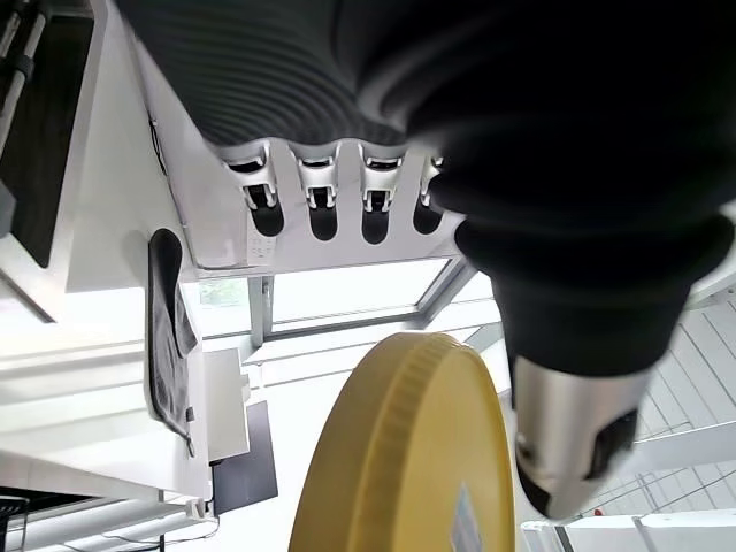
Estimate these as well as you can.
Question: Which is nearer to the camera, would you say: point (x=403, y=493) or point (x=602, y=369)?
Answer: point (x=602, y=369)

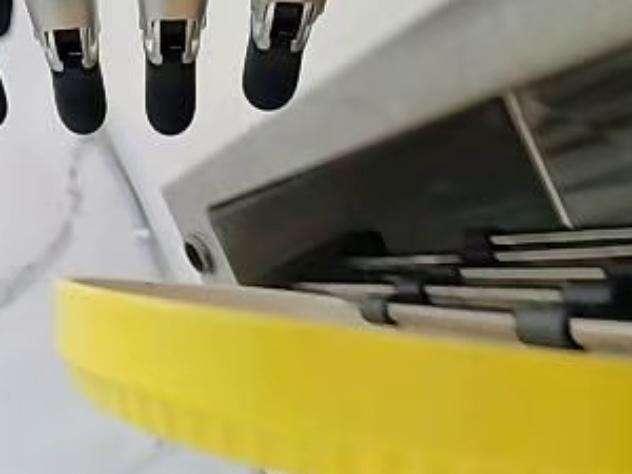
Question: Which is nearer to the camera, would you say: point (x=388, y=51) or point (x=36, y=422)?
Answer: point (x=388, y=51)

